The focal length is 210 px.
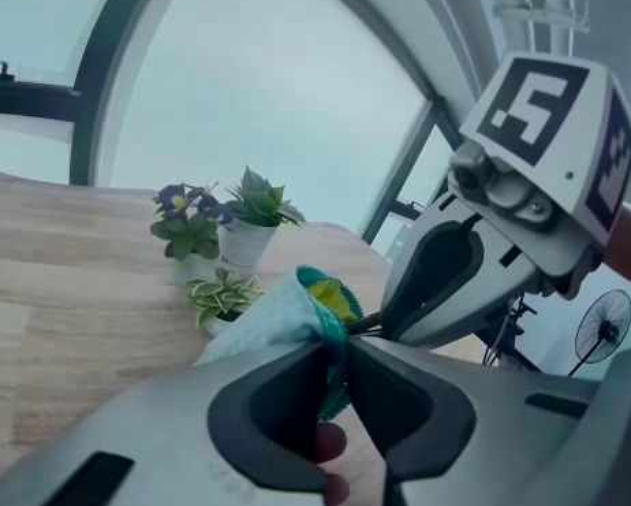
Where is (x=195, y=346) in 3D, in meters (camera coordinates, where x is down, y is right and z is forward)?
(0.112, -0.143, 0.219)

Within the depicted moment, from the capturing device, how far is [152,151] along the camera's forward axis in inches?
25.09

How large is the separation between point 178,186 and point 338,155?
103.1 cm

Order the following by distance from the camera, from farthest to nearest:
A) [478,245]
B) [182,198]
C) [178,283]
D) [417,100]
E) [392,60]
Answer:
[417,100]
[392,60]
[178,283]
[182,198]
[478,245]

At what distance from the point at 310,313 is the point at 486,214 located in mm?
123

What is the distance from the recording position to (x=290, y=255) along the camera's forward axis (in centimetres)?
50.0

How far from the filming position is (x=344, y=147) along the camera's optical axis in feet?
3.547

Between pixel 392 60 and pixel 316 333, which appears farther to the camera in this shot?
pixel 392 60

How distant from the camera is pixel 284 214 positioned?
359 millimetres

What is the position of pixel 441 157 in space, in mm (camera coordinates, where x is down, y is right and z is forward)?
(-873, 1161, 1577)

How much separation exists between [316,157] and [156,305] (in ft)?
3.321

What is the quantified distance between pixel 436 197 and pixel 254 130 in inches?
75.76

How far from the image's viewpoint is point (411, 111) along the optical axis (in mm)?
1146

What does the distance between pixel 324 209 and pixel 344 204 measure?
6.56 inches

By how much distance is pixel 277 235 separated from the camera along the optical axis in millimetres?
565

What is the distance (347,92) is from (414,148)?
680mm

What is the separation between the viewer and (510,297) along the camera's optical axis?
8.3 cm

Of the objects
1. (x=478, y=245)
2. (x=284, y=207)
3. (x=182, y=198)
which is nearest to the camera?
(x=478, y=245)

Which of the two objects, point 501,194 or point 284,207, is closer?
point 501,194

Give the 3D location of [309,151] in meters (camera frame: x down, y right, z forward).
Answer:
(-0.529, -0.037, 0.994)

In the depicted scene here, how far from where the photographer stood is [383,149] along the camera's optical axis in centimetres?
123.2

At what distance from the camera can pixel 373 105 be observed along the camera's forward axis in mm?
997

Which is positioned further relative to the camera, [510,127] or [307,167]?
[307,167]
